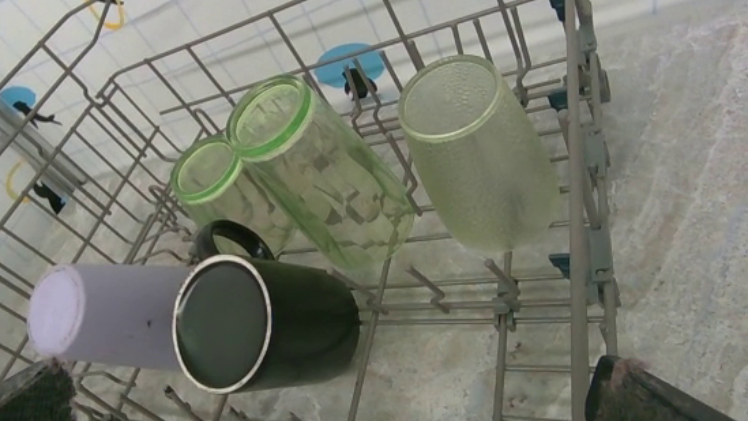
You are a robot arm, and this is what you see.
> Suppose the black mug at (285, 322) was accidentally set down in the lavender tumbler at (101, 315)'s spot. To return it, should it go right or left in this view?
right
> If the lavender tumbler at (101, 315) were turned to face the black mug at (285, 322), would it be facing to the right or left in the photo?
right
